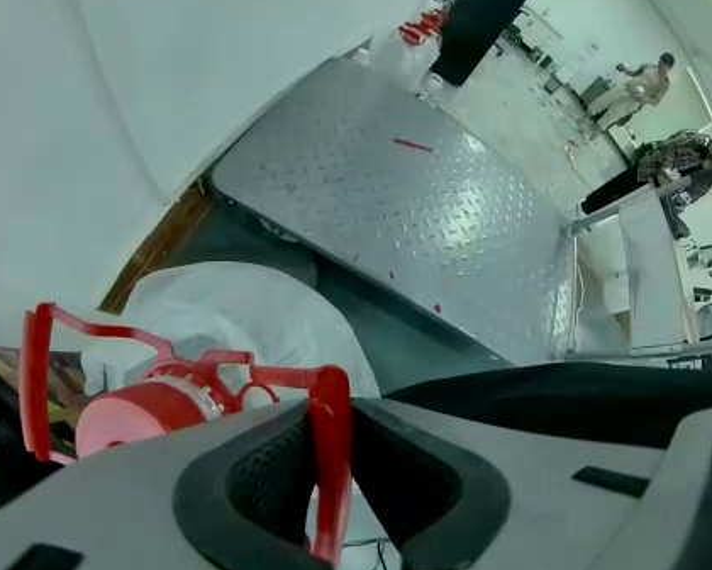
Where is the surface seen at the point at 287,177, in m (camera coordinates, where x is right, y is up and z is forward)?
(-0.145, 0.232, 0.509)

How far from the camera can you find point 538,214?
786 mm

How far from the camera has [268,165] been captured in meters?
0.500

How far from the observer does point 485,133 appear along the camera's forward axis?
5.659 ft

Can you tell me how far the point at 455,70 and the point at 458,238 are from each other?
6.668 ft

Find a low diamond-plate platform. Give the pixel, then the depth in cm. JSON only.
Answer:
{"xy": [419, 211], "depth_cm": 60.3}

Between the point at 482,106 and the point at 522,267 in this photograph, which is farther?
the point at 482,106

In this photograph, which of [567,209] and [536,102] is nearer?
[567,209]

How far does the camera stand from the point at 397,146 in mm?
631

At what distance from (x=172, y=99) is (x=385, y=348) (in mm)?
699

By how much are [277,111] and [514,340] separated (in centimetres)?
84.7

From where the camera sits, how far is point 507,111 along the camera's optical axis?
2061 mm

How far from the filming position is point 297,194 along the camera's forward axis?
50.8 centimetres

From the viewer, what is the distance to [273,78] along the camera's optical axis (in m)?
0.506

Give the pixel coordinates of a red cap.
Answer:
(138, 418)

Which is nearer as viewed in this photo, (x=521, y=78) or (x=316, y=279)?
(x=316, y=279)

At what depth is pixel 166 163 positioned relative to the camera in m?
0.376

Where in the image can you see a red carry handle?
(329, 455)

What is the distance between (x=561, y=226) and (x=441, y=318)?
0.716 metres

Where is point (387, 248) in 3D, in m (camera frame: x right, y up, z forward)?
(0.069, 0.079, 0.552)
